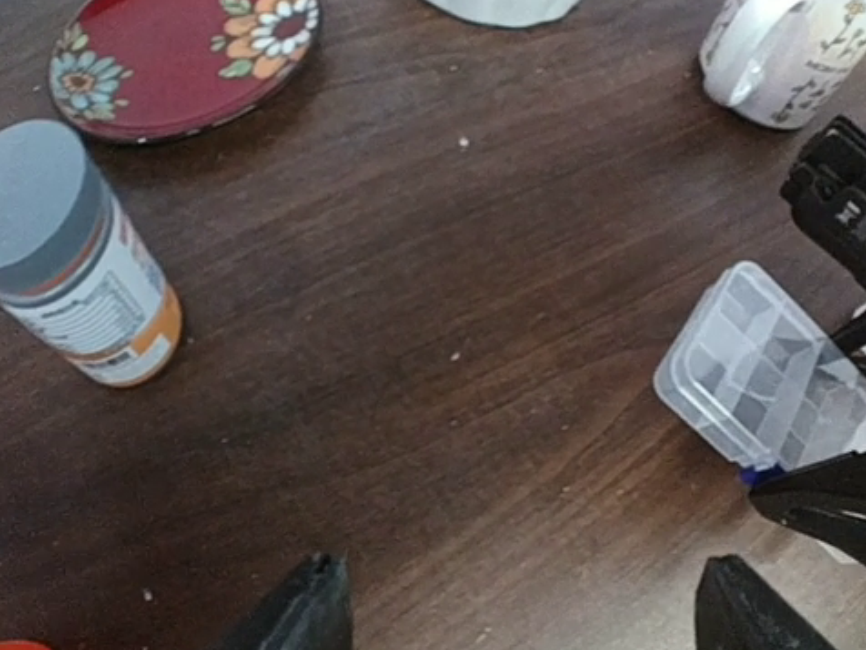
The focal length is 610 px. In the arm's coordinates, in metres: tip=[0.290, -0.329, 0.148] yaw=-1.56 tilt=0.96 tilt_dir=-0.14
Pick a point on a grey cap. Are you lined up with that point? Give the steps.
Grey cap: pixel (26, 195)
Where the gripper would land if lowered straight down: (449, 590)
Gap right in the picture ≈ -0.137 m
Gap up in the picture ≈ 0.082 m
Picture right, in the arm's axes = (cos(yaw), sin(yaw)) = (cos(-1.56), sin(-1.56)) = (0.011, -1.000)
Picture up, in the arm's axes = (-sin(yaw), cos(yaw)) = (1.000, 0.011)
Move = gap right × picture right + gap up × picture up = -0.137 × (0.011, -1.000) + 0.082 × (1.000, 0.011) = (0.080, 0.138) m
Goal = tip + move = (0.290, -0.329) + (0.080, 0.138) = (0.370, -0.191) m
Length of the move = √(0.080² + 0.138²) = 0.160 m
Lined up (within 0.02 m)? 0.160 ≥ 0.02, so no
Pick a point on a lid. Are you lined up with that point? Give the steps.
Lid: pixel (750, 372)
Where the gripper would land if lowered straight down: (449, 590)
Gap right in the picture ≈ 0.098 m
Gap up in the picture ≈ 0.072 m
Picture right, in the arm's axes = (cos(yaw), sin(yaw)) = (cos(-1.56), sin(-1.56)) = (0.011, -1.000)
Picture up, in the arm's axes = (-sin(yaw), cos(yaw)) = (1.000, 0.011)
Move = gap right × picture right + gap up × picture up = 0.098 × (0.011, -1.000) + 0.072 × (1.000, 0.011) = (0.073, -0.097) m
Goal = tip + move = (0.290, -0.329) + (0.073, -0.097) = (0.363, -0.426) m
Length of the move = √(0.073² + (-0.097)²) = 0.121 m
Lined up (within 0.02 m)? 0.121 ≥ 0.02, so no
